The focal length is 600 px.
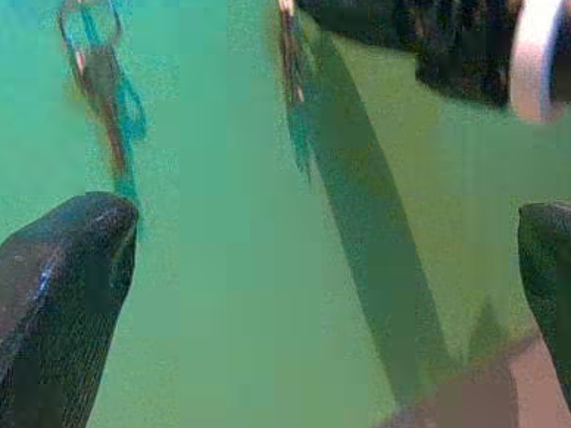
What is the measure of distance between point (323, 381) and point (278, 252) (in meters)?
0.095

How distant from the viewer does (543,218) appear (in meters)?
0.094

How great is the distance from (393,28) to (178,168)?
109 mm

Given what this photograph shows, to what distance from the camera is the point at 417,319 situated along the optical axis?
1.264 ft

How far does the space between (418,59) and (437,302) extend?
0.211 m

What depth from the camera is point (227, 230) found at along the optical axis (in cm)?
28.6

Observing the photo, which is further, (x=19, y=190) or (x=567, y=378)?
(x=19, y=190)

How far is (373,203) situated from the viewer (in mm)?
334

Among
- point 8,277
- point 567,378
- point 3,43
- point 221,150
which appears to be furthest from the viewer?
point 221,150

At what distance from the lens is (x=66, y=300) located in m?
0.072

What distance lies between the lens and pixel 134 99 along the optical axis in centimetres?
24.2

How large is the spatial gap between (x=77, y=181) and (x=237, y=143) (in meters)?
0.074

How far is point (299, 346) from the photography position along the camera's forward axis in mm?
336

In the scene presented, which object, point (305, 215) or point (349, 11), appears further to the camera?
point (305, 215)

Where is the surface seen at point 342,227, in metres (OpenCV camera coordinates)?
(0.031, 0.007, 0.326)

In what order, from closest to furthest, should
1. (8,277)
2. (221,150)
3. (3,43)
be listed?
(8,277), (3,43), (221,150)

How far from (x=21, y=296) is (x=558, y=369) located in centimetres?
7.7

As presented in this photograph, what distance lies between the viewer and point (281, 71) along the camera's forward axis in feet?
0.908

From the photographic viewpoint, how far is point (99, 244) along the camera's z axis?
0.268ft

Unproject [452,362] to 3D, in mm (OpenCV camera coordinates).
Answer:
(115, 102, 423)

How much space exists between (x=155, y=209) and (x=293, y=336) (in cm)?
11.5

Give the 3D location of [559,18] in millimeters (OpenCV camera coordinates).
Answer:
(85, -60, 181)
